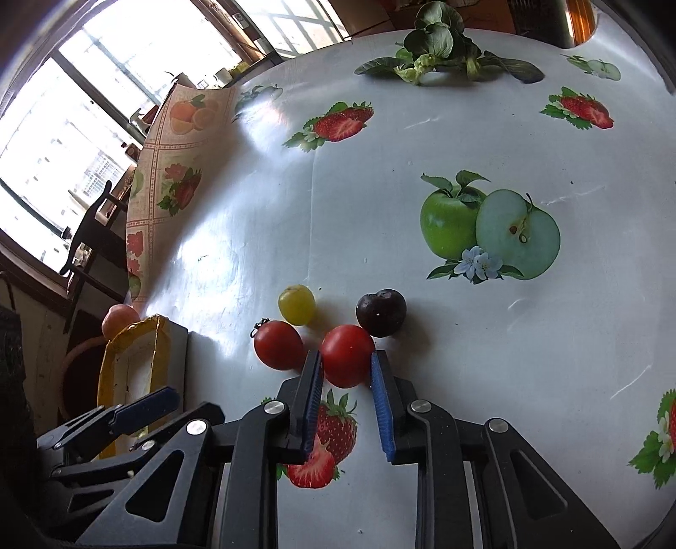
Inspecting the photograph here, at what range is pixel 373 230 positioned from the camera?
0.17 meters

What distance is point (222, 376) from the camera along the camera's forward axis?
188 mm

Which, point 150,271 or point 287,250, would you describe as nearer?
point 287,250

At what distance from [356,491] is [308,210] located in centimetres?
19.9

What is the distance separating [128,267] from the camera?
308 millimetres

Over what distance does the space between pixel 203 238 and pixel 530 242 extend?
1.015 feet

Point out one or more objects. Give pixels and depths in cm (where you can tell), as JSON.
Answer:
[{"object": "leafy green vegetable", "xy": [435, 47]}, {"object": "green grape", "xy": [297, 309], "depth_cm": 15.8}, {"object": "orange-pink fruit", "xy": [119, 320]}, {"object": "dark plum", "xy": [381, 313], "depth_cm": 13.0}]

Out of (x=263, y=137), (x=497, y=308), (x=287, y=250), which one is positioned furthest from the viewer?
(x=263, y=137)

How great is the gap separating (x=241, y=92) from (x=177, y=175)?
174mm

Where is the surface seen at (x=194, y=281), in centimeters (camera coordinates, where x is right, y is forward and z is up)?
(-16.7, 25.5, 1.0)

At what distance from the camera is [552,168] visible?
125 millimetres

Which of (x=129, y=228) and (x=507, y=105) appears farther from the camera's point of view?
(x=129, y=228)

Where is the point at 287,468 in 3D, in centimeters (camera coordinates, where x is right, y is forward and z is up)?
(-3.6, 13.3, -11.2)

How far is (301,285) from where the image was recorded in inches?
6.51

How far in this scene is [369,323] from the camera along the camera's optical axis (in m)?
0.13

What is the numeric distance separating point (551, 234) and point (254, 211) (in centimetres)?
24.3

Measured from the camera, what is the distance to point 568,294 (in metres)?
0.10

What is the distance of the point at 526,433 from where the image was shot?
0.09 m
